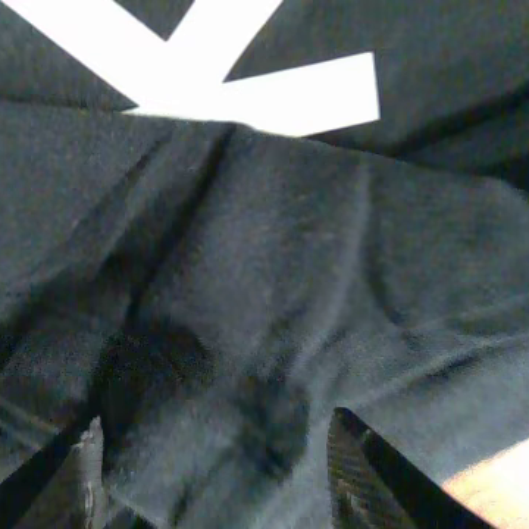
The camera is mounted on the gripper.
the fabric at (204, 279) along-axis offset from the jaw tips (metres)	0.033
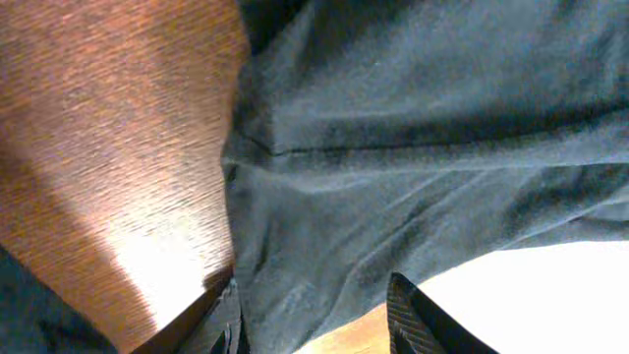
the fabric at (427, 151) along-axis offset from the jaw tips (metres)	0.055
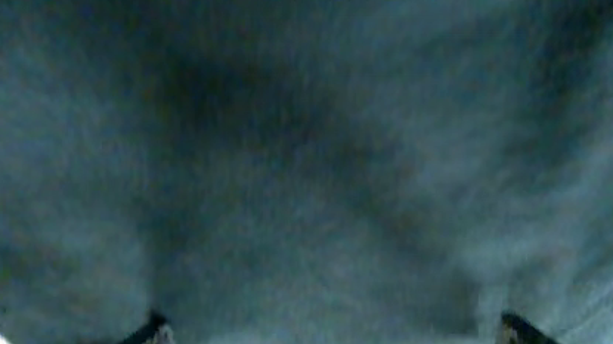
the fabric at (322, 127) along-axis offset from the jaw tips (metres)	0.005
